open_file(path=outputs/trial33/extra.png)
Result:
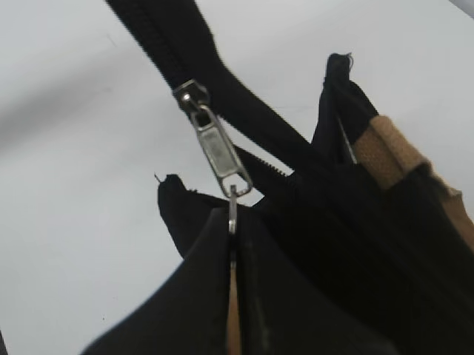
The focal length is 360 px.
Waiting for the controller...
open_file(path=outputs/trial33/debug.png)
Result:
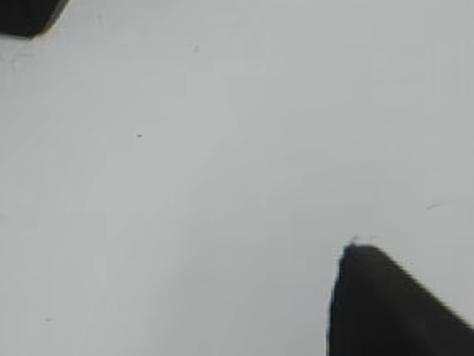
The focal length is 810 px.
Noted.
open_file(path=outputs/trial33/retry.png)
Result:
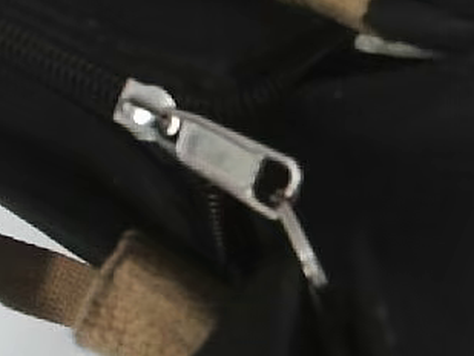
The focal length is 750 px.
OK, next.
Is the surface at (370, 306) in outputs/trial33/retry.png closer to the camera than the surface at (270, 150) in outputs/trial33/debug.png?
yes

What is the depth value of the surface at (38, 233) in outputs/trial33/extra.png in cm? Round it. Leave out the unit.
36

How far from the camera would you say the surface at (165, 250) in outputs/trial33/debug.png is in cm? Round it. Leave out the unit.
37

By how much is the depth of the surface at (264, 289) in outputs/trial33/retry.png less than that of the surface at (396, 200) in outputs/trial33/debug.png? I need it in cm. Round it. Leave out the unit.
29

